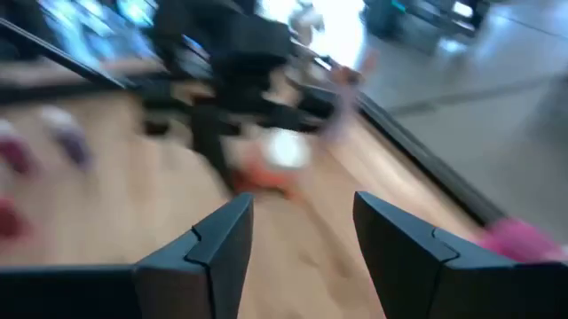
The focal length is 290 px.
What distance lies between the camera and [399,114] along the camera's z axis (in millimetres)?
2236

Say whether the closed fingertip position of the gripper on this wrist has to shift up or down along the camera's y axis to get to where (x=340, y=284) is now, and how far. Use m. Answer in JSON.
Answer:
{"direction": "down", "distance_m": 0.145}

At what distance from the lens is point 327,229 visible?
425 mm

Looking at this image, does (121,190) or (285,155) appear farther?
(121,190)

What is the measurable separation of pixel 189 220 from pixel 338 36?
11.210 ft

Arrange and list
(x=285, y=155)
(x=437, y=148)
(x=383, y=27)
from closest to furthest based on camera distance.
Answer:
1. (x=285, y=155)
2. (x=437, y=148)
3. (x=383, y=27)

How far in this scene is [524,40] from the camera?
360.0 cm

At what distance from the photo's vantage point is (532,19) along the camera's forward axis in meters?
3.928

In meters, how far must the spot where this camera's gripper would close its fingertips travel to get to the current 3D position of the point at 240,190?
0.124

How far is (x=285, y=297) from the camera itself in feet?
1.144

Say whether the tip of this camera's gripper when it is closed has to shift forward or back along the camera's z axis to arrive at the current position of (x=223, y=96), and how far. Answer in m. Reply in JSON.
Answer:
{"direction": "forward", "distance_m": 0.143}

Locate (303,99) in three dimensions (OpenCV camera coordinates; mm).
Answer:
(20, -55, 278)

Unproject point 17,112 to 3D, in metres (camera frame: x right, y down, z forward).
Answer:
(-0.526, -0.086, 0.566)

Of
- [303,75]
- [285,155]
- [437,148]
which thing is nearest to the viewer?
[285,155]

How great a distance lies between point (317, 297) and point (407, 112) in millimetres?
2195

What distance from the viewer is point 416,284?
0.067m

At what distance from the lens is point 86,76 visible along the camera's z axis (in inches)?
24.36

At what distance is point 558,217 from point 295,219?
1.907 metres

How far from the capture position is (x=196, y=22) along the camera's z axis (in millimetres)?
266

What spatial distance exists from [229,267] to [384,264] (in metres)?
0.043

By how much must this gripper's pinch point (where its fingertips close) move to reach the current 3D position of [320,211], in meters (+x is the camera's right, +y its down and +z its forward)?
(0.049, 0.067, 0.339)

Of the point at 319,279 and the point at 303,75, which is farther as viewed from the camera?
the point at 303,75

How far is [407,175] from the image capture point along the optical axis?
0.521 meters

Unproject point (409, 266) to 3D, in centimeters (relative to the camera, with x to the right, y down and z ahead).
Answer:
(3.1, 2.7, 6.9)

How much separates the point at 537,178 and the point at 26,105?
8.091 ft

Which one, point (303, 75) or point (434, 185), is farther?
point (303, 75)

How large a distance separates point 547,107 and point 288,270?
10.267 feet
